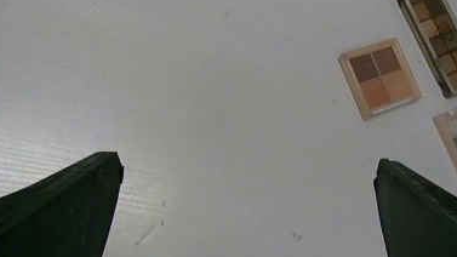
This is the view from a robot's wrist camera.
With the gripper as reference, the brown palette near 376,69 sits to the right.
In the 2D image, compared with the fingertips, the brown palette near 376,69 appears higher.
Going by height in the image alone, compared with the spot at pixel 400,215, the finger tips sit higher.
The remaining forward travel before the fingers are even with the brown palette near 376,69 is 0.251 m.
